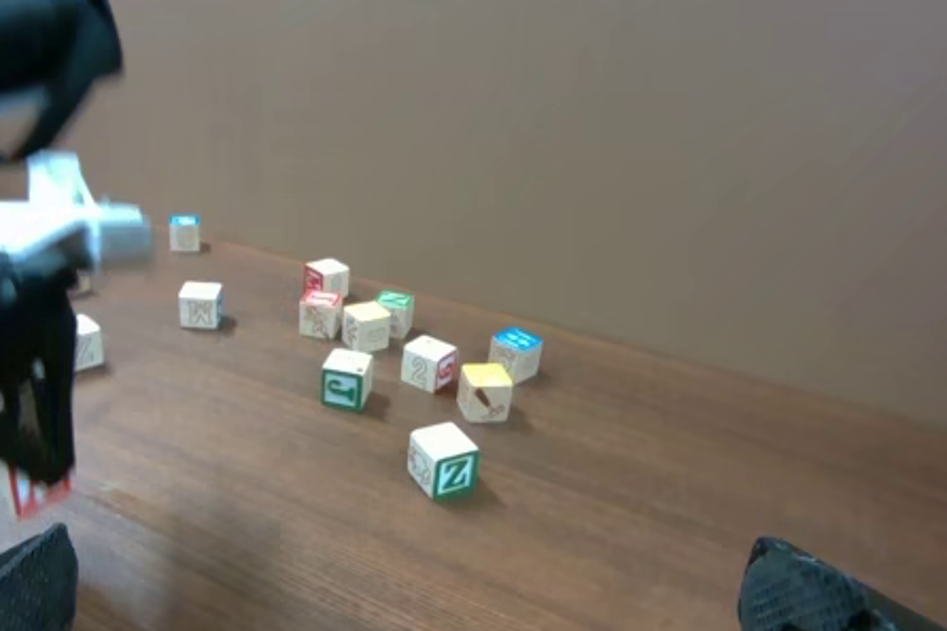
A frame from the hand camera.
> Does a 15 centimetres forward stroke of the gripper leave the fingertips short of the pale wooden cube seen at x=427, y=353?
yep
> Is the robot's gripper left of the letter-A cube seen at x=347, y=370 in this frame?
nope
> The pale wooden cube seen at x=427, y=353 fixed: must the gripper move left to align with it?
nope
